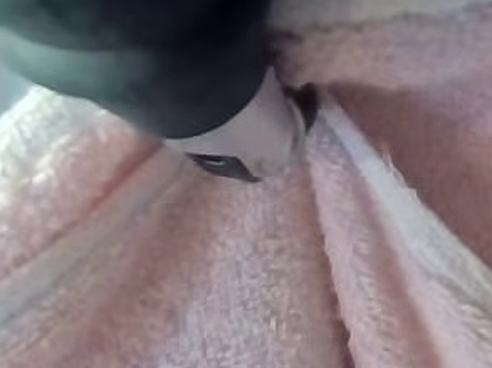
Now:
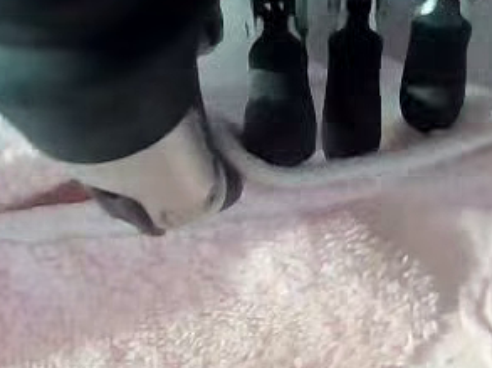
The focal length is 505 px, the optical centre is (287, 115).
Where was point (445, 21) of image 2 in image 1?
moved
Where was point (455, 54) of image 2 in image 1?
moved
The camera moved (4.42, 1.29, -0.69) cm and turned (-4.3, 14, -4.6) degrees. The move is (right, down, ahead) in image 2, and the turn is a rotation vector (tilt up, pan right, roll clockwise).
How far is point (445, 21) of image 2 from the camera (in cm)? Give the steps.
Same point in image 1: it moved, so can't triangulate
Depth ~ 11.6 cm
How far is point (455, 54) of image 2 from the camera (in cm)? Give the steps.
Same point in image 1: it moved, so can't triangulate
Depth ~ 11.8 cm
